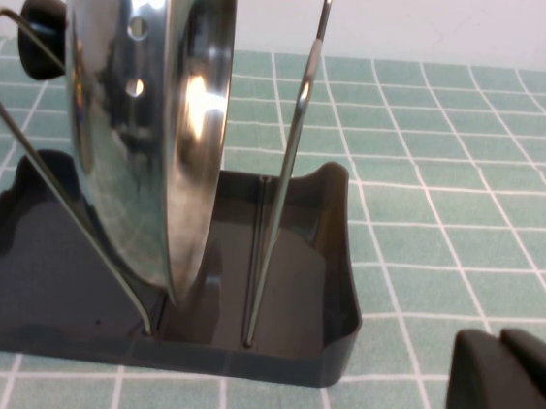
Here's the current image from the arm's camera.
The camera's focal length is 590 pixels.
Does the dark grey rack @ (70, 290) or pixel (464, 390) sit farther from the camera? the dark grey rack @ (70, 290)
What depth does the camera see pixel (519, 184) at, in inches? 18.1in
So which is further, pixel (242, 54) or pixel (472, 284)? pixel (242, 54)
How much is the distance from the dark grey rack @ (70, 290) to pixel (484, 245), in inches? 10.4in
